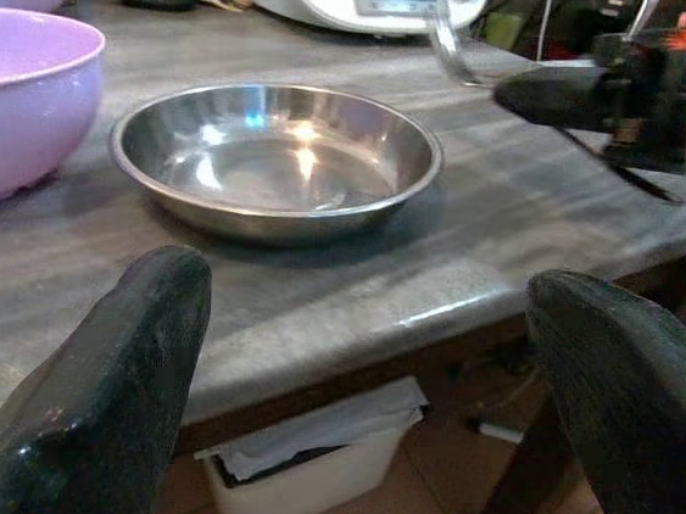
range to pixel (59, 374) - 0.060 m
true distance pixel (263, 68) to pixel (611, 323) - 0.420 m
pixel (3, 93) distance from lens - 0.172 m
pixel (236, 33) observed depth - 0.541 m
